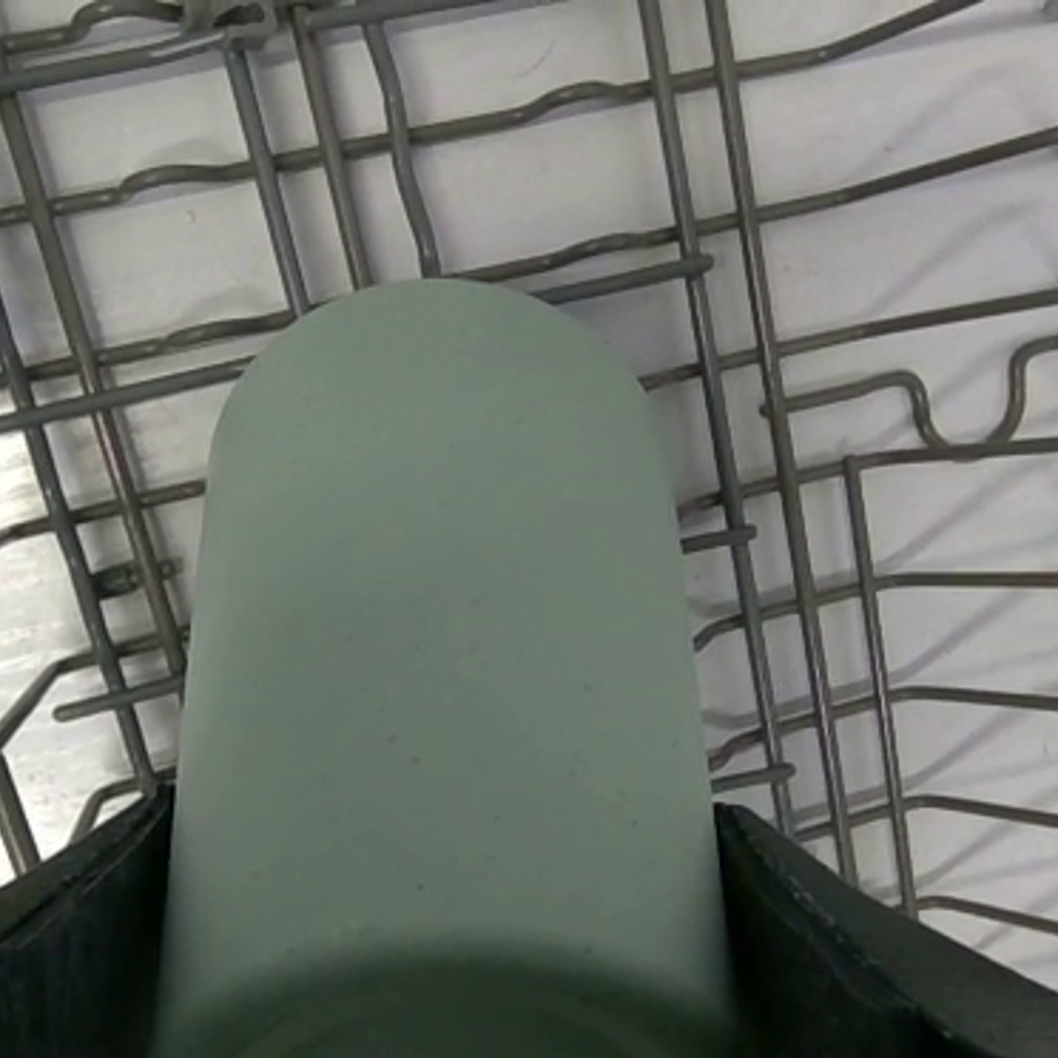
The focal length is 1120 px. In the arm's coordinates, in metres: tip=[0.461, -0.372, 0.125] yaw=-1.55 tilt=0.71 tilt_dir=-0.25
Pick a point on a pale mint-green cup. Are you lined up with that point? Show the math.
Pale mint-green cup: pixel (445, 1030)
Going straight down, the gripper lands at: (449, 822)
Offset right in the picture ≈ -0.009 m
Offset up in the picture ≈ -0.005 m
Picture right, in the arm's axes = (cos(yaw), sin(yaw)) = (cos(-1.55), sin(-1.55)) = (0.021, -1.000)
Picture up, in the arm's axes = (-sin(yaw), cos(yaw)) = (1.000, 0.021)
Move = offset right * picture right + offset up * picture up = -0.009 * (0.021, -1.000) + (-0.005) * (1.000, 0.021) = (-0.005, 0.009) m
Goal = tip + move = (0.461, -0.372) + (-0.005, 0.009) = (0.456, -0.363) m
Distance to move = sqrt((-0.005)^2 + 0.009^2) = 0.010 m
Lined up (within 0.02 m)? 0.010 < 0.02, so yes
